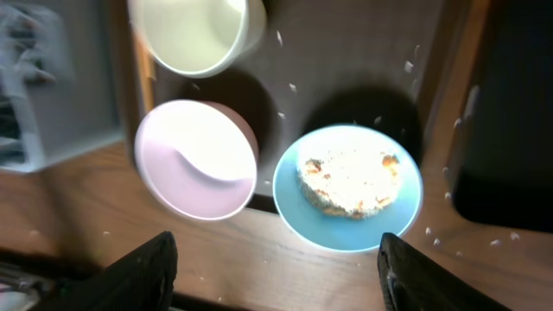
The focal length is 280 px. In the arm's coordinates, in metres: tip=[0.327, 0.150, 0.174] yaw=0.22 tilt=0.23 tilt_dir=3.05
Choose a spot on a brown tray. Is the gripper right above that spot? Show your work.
Brown tray: at (361, 57)
Where the gripper would land: (313, 135)
Error right in the picture ≈ 0.034 m
Error up in the picture ≈ 0.060 m
Picture right, in the arm's axes = (cos(yaw), sin(yaw)) = (cos(0.22), sin(0.22)) = (0.976, 0.218)
Picture up, in the arm's axes = (-sin(yaw), cos(yaw)) = (-0.218, 0.976)
Move = error right · picture right + error up · picture up = 0.034 · (0.976, 0.218) + 0.060 · (-0.218, 0.976) = (0.020, 0.066) m
Target = tip + move = (0.327, 0.150) + (0.020, 0.066) = (0.347, 0.216) m
Length of the move = √(0.020² + 0.066²) = 0.069 m
Lined up (within 0.02 m)? 0.069 ≥ 0.02, so no
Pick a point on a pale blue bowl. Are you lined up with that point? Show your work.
Pale blue bowl: at (342, 234)
Where the gripper would land: (313, 135)
Error right in the picture ≈ 0.032 m
Error up in the picture ≈ -0.092 m
Picture right, in the arm's axes = (cos(yaw), sin(yaw)) = (cos(0.22), sin(0.22)) = (0.976, 0.218)
Picture up, in the arm's axes = (-sin(yaw), cos(yaw)) = (-0.218, 0.976)
Move = error right · picture right + error up · picture up = 0.032 · (0.976, 0.218) + (-0.092) · (-0.218, 0.976) = (0.051, -0.083) m
Target = tip + move = (0.327, 0.150) + (0.051, -0.083) = (0.378, 0.067) m
Length of the move = √(0.051² + (-0.083)²) = 0.097 m
Lined up (within 0.02 m)? 0.097 ≥ 0.02, so no
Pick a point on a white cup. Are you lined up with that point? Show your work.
White cup: at (196, 33)
Where the gripper would land: (313, 135)
Error right in the picture ≈ -0.095 m
Error up in the picture ≈ 0.079 m
Picture right, in the arm's axes = (cos(yaw), sin(yaw)) = (cos(0.22), sin(0.22)) = (0.976, 0.218)
Picture up, in the arm's axes = (-sin(yaw), cos(yaw)) = (-0.218, 0.976)
Move = error right · picture right + error up · picture up = -0.095 · (0.976, 0.218) + 0.079 · (-0.218, 0.976) = (-0.110, 0.056) m
Target = tip + move = (0.327, 0.150) + (-0.110, 0.056) = (0.217, 0.206) m
Length of the move = √((-0.110)² + 0.056²) = 0.123 m
Lined up (within 0.02 m)? 0.123 ≥ 0.02, so no
